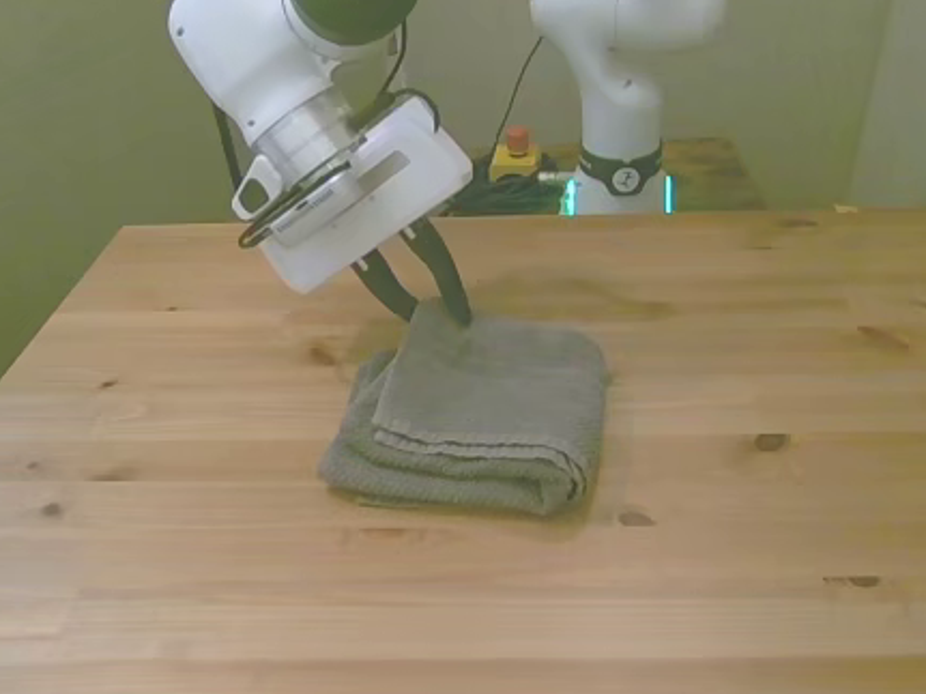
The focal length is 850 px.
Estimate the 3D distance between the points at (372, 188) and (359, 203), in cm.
1.9
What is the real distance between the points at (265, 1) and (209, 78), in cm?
7.5
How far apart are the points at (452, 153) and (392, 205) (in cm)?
6.6
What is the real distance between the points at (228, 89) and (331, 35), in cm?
10.1
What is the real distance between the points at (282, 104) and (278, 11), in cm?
7.9
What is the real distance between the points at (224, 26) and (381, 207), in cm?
18.1
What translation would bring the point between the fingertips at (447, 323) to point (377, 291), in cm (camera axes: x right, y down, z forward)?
-6.1, -2.8, -0.9
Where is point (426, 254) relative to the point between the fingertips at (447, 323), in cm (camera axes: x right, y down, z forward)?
-1.6, -5.9, -3.6
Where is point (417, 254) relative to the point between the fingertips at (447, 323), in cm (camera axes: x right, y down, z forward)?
-2.3, -5.9, -3.4
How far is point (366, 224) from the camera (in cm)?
70.3
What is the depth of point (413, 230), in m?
0.703
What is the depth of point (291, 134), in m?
0.660
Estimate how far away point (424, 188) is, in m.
0.676
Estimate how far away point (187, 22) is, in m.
0.643
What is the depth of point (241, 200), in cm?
70.8
